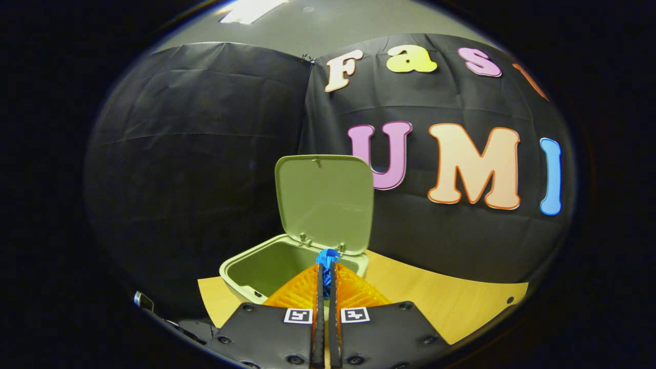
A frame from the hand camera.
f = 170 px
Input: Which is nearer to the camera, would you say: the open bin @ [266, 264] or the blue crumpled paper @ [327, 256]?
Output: the blue crumpled paper
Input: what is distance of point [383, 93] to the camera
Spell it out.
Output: sixty centimetres
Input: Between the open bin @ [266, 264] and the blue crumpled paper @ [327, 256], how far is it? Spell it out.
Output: twenty-four centimetres
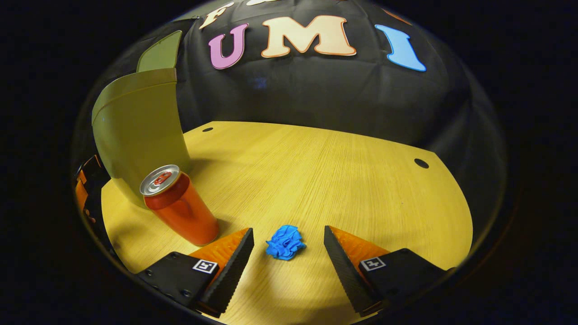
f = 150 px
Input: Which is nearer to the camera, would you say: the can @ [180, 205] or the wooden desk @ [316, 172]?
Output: the can
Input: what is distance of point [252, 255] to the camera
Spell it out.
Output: fourteen centimetres
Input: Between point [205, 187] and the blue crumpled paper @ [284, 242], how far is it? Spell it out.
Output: twenty centimetres
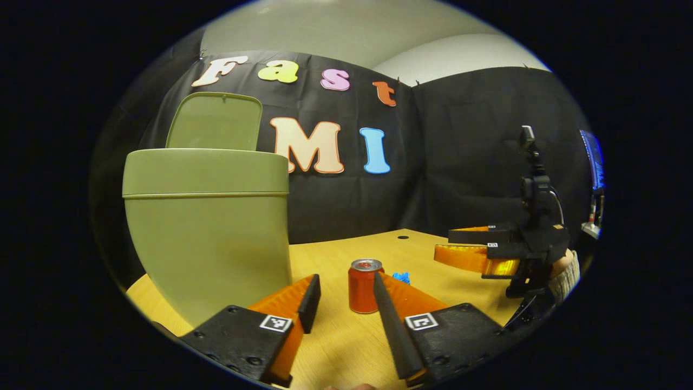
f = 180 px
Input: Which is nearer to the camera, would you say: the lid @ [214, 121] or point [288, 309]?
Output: point [288, 309]
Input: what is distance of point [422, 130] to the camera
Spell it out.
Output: one hundred four centimetres
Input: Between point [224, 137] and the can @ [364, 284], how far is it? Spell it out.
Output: thirty-six centimetres
